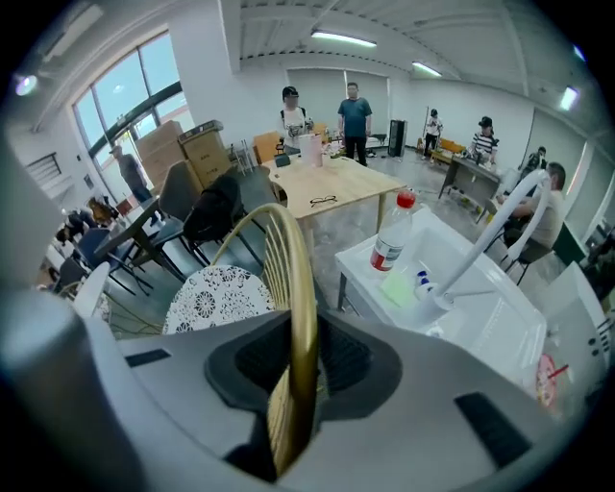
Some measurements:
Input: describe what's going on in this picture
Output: a gripper is holding the gold frame of a chair in a bright, white-walled room. there's a white sink with a curved faucet on the right, and wooden tables, chairs and cardboard boxes further back. several people are standing or sitting around the room.
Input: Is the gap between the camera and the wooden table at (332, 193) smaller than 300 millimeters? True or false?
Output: false
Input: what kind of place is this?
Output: a big indoor workspace
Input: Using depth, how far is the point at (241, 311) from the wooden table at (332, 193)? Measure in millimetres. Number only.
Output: 756
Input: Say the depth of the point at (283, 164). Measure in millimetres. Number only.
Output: 1452
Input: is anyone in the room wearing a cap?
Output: yes, a few of the people in the back have caps on.
